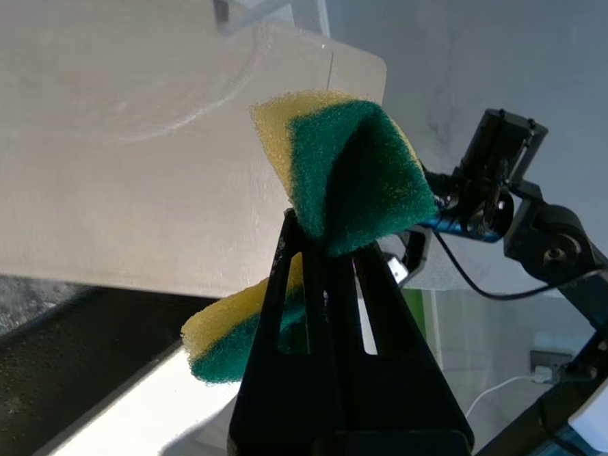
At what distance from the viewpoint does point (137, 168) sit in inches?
14.51

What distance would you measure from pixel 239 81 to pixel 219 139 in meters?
0.06

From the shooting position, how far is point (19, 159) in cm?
32.9

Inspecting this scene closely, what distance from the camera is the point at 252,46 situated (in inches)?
15.78

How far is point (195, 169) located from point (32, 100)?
134 millimetres

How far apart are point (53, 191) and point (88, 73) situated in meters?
0.10

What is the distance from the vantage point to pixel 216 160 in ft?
1.31

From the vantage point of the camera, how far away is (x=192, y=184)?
15.40 inches

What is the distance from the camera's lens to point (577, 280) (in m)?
0.42

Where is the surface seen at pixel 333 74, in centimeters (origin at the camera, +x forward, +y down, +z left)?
(43.6, -14.8, -2.7)

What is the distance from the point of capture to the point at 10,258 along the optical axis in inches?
13.02

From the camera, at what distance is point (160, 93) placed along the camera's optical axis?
0.37 metres

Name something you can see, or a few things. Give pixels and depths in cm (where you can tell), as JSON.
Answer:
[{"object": "board", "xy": [71, 167], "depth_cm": 34.6}, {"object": "sponge", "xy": [352, 167]}]

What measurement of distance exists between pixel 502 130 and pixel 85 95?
359 mm

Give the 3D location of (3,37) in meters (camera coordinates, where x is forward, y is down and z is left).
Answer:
(0.319, -0.140, 0.221)
